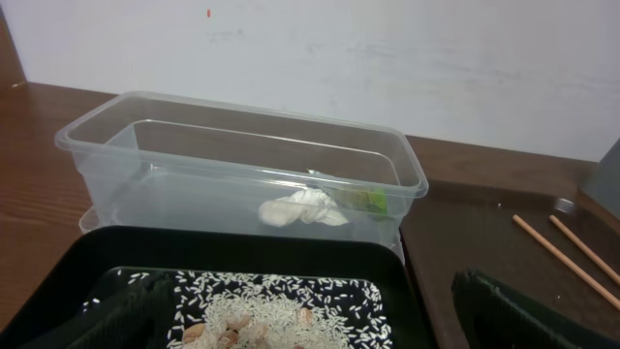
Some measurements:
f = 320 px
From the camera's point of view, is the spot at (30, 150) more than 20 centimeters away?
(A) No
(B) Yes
B
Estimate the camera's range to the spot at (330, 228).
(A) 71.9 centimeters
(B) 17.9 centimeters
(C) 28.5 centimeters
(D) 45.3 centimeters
C
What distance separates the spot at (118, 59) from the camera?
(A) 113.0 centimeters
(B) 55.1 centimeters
B
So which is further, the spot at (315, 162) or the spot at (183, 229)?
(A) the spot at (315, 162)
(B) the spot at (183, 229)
A
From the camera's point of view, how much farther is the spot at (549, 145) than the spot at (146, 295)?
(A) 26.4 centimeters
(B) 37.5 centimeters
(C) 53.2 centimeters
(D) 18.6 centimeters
C
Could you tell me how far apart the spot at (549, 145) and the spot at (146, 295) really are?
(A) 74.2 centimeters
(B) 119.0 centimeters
A
